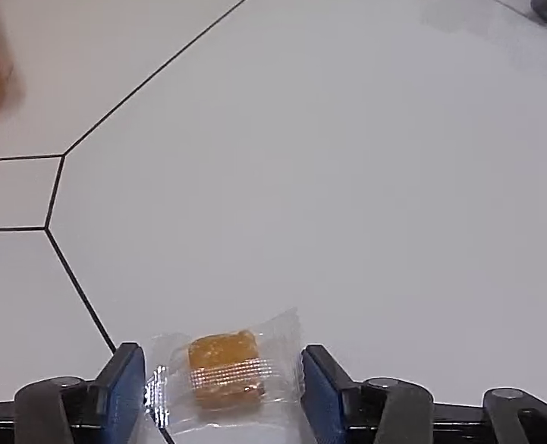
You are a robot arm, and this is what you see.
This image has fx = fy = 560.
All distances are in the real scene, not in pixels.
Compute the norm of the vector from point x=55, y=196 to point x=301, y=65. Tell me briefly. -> It comes to 0.154 metres.
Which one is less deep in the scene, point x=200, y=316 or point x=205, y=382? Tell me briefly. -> The closer one is point x=205, y=382.
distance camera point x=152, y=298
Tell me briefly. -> It's roughly 0.195 metres from the lens.
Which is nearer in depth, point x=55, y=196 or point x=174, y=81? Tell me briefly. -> Going with point x=55, y=196.
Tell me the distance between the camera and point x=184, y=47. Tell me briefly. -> 0.316 metres, roughly.
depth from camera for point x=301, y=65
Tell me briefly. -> Roughly 0.307 metres from the viewpoint.
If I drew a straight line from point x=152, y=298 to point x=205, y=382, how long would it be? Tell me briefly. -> 0.046 metres or so.
